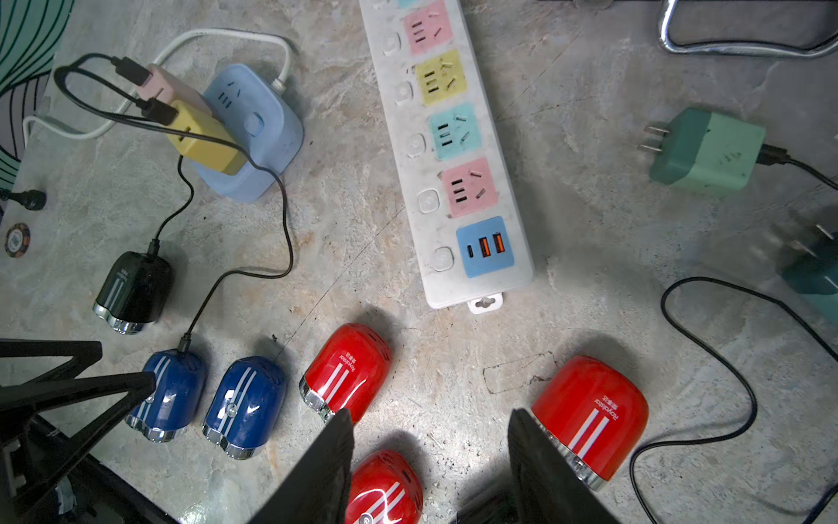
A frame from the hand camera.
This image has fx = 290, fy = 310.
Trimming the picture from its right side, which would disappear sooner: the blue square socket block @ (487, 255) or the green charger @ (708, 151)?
the green charger
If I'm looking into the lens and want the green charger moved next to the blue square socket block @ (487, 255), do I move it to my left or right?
right
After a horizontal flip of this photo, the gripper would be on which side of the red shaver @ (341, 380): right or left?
left
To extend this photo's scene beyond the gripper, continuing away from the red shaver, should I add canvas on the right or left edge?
right
